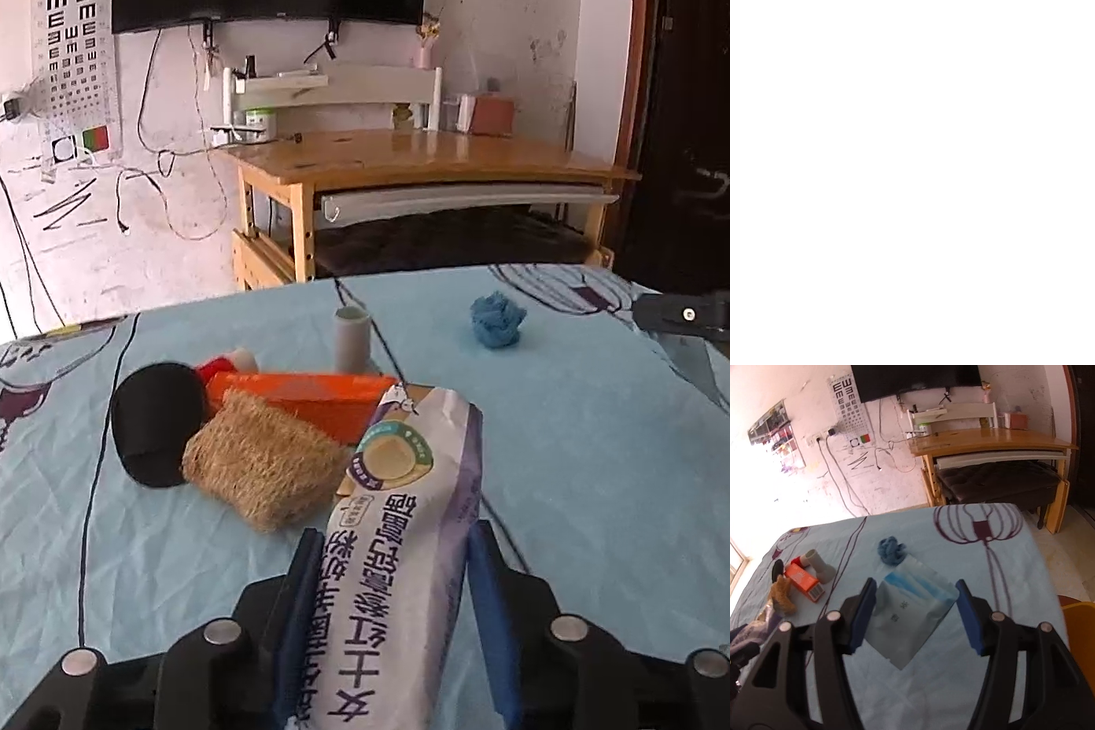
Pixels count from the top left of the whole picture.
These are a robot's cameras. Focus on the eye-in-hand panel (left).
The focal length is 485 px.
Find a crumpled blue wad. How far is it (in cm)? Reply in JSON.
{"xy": [499, 322], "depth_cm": 29.3}
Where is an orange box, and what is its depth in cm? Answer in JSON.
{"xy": [305, 388], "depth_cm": 22.2}
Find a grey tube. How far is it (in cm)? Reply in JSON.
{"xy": [351, 341], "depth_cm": 23.6}
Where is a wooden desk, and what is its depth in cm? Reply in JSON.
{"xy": [431, 168], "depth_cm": 93.9}
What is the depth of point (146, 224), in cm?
123.1
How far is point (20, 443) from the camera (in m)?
0.214
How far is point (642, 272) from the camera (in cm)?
197.6
